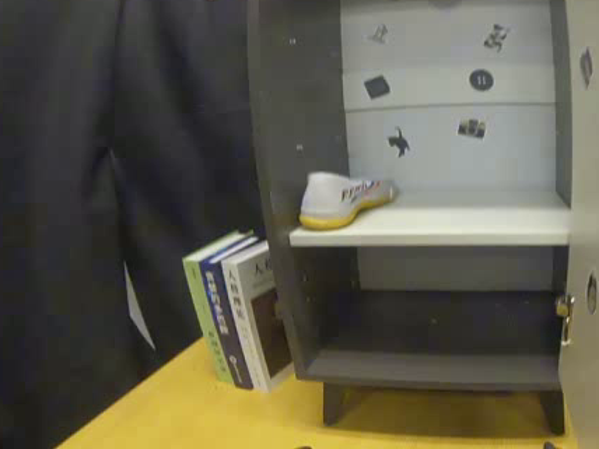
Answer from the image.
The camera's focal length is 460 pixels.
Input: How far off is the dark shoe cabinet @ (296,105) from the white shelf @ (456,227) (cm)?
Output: Around 25.6 cm
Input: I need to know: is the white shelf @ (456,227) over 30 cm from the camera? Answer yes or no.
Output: Yes
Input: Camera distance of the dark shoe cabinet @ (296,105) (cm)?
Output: Around 54.8 cm
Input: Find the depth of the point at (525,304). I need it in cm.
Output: Around 66.0 cm
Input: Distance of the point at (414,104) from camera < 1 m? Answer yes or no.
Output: Yes
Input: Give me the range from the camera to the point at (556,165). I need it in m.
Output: Around 0.612 m
